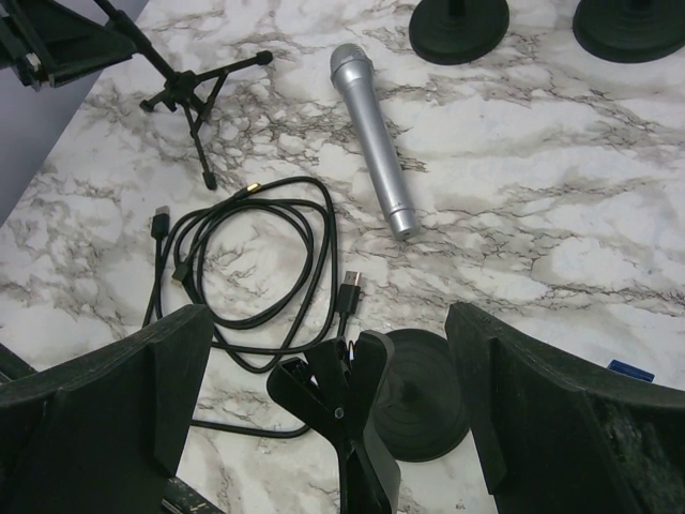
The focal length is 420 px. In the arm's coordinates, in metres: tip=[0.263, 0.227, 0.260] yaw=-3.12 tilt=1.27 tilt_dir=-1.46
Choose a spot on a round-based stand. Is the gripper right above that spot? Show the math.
Round-based stand: pixel (420, 414)
Where the gripper would land: (416, 381)
Offset right in the picture ≈ 0.000 m
Offset up in the picture ≈ -0.026 m
Picture right, in the arm's axes = (cos(yaw), sin(yaw)) = (cos(-3.12), sin(-3.12)) = (-1.000, -0.022)
Picture up, in the arm's axes = (-sin(yaw), cos(yaw)) = (0.022, -1.000)
Move = offset right × picture right + offset up × picture up = 0.000 × (-1.000, -0.022) + (-0.026) × (0.022, -1.000) = (-0.001, 0.026) m
Goal = tip + move = (0.263, 0.227) + (-0.001, 0.026) = (0.262, 0.253) m
Length of the move = √((-0.001)² + 0.026²) = 0.026 m
Lined up (within 0.02 m)? 0.026 ≥ 0.02, so no
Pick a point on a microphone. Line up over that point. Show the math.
Microphone: pixel (350, 64)
Where the gripper would land: (416, 381)
Offset right in the picture ≈ -0.039 m
Offset up in the picture ≈ 0.324 m
Picture right, in the arm's axes = (cos(yaw), sin(yaw)) = (cos(-3.12), sin(-3.12)) = (-1.000, -0.022)
Picture up, in the arm's axes = (-sin(yaw), cos(yaw)) = (0.022, -1.000)
Move = offset right × picture right + offset up × picture up = -0.039 × (-1.000, -0.022) + 0.324 × (0.022, -1.000) = (0.046, -0.323) m
Goal = tip + move = (0.263, 0.227) + (0.046, -0.323) = (0.309, -0.096) m
Length of the move = √(0.046² + (-0.323)²) = 0.326 m
Lined up already (within 0.02 m)? 0.326 ≥ 0.02, so no
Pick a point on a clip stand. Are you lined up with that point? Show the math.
Clip stand: pixel (451, 31)
Where the gripper would land: (416, 381)
Offset right in the picture ≈ 0.069 m
Offset up in the picture ≈ 0.368 m
Picture right, in the arm's axes = (cos(yaw), sin(yaw)) = (cos(-3.12), sin(-3.12)) = (-1.000, -0.022)
Picture up, in the arm's axes = (-sin(yaw), cos(yaw)) = (0.022, -1.000)
Move = offset right × picture right + offset up × picture up = 0.069 × (-1.000, -0.022) + 0.368 × (0.022, -1.000) = (-0.061, -0.370) m
Goal = tip + move = (0.263, 0.227) + (-0.061, -0.370) = (0.202, -0.143) m
Length of the move = √((-0.061)² + (-0.370)²) = 0.375 m
Lined up (within 0.02 m)? 0.375 ≥ 0.02, so no
